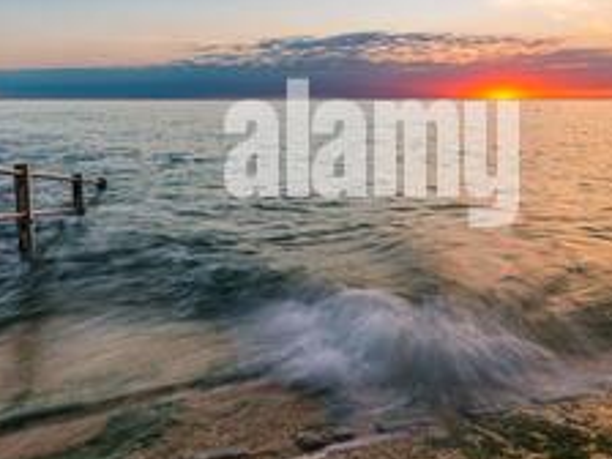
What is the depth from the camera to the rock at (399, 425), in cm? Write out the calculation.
Edge pixels: (375, 425), (430, 425)
Physical size across the line of sight ≈ 38.2 cm
Size in the image = 430 - 375 = 55 px
Focal length ≈ 650 px
Distance from the camera = focal length × physical size / size in the image = 650 × 38.2 / 55 = 451.5 cm
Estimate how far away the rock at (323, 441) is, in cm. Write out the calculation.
Edge pixels: (294, 443), (354, 436)
Physical size across the line of sight ≈ 39.4 cm
Size in the image = √((354 - 294)² + (443 - 436)²) = 60 px
Distance from the camera = focal length × physical size / size in the image = 650 × 39.4 / 60 = 426.8 cm
